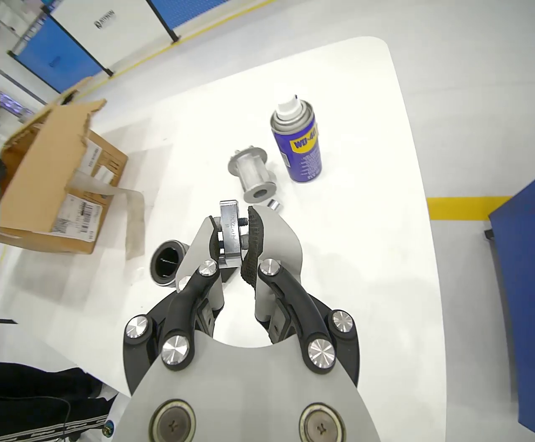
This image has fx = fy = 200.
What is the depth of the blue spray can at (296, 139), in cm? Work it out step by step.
Actual size ≈ 4.2 cm
Opposite edges: (278, 146), (317, 133)
Size in pixels = √((317 − 278)² + (146 − 133)²) = 41 px
Distance from the camera = focal length × actual size ÷ size in pixels = 200 × 4.2 ÷ 41 = 20.5 cm
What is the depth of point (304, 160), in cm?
22.6
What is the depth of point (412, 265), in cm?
18.9
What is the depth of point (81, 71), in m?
3.029
